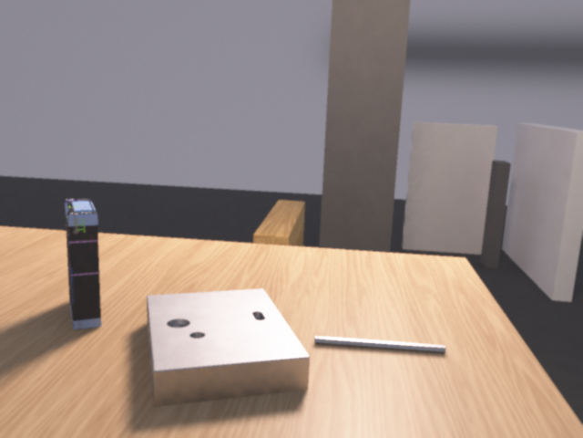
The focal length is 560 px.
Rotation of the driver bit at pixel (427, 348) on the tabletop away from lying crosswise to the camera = 5 degrees
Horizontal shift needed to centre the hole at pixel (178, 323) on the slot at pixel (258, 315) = 43 mm
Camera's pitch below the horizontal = 12 degrees
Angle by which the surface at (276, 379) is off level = 90 degrees
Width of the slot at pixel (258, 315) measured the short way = 6 mm
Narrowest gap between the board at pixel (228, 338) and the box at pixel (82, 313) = 25 mm
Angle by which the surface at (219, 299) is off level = 0 degrees
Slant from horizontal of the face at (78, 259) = 90 degrees
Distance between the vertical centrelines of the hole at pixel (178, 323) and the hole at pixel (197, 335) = 18 mm
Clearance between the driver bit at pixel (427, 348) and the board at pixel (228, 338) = 18 mm
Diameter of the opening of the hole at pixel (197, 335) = 8 mm
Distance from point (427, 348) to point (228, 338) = 109 mm
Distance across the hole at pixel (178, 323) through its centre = 12 mm
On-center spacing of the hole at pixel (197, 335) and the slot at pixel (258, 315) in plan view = 40 mm
